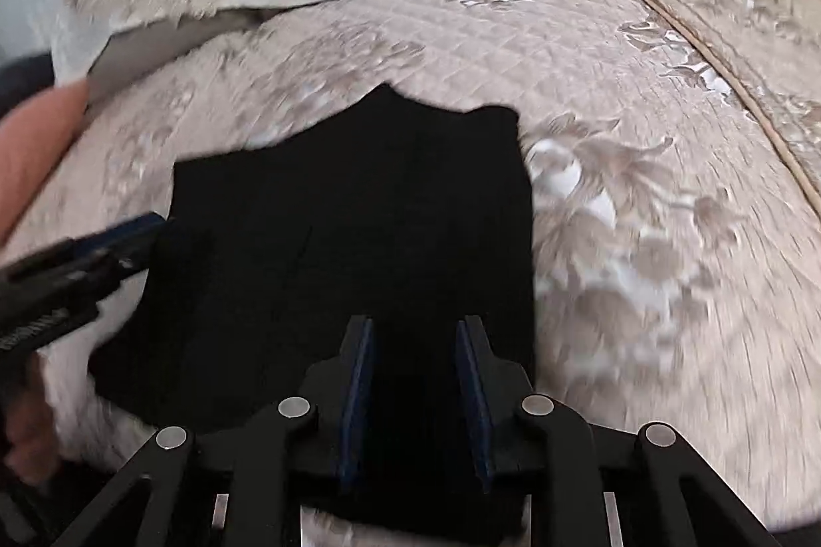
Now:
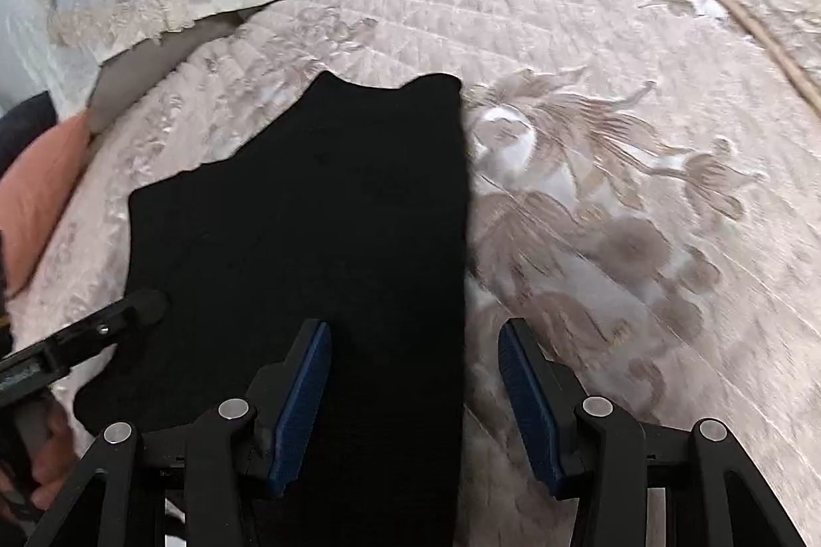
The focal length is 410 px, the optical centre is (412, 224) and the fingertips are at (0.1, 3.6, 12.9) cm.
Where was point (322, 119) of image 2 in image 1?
[385, 127]
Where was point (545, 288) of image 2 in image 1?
[594, 282]
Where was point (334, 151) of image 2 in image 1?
[400, 155]
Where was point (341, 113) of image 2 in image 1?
[405, 125]
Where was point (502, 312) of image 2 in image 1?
[558, 302]
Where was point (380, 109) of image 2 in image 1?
[445, 127]
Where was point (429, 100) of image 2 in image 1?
[487, 125]
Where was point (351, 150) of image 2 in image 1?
[418, 156]
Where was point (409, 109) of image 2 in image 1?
[473, 131]
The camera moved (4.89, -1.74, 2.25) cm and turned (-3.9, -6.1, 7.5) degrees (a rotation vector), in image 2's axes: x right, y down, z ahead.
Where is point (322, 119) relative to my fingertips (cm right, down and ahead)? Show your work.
Same point in image 1: (385, 127)
Lens distortion: small
Without the rotation = (385, 127) rotated by (3.9, 6.1, -7.5) degrees = (414, 99)
Parallax in x = 414 − 322 = 92 px
Pixels from centre = 414 − 412 = 2 px
Depth = (focal length × move right − pixels from centre × move ahead) / parallax = (410 × 4.89 − 2 × 2.25) / 92 = (2004.9 − 4.5) / 92 = 2000.4 / 92 = 21.7 cm
Right of the camera ≈ -5.0 cm
Down from the camera ≈ -5.8 cm
Offset = (right, down, depth) − fingertips = (-5.0, -5.8, 21.7) − (0.1, 3.6, 12.9) = (-5.1, -9.4, 8.8) cm
Would closing now pinch that exact spot? no
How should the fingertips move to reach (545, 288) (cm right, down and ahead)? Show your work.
Same point in image 1: (594, 282)
Lens distortion: too large to triangulate
Depth ≈ 12.3 cm
Right of the camera ≈ 4.2 cm
Down from the camera ≈ 2.0 cm
Offset = (right, down, depth) − fingertips = (4.2, 2.0, 12.3) − (0.1, 3.6, 12.9) = (4.1, -1.6, -0.6) cm
Would closing now pinch that exact spot? maybe
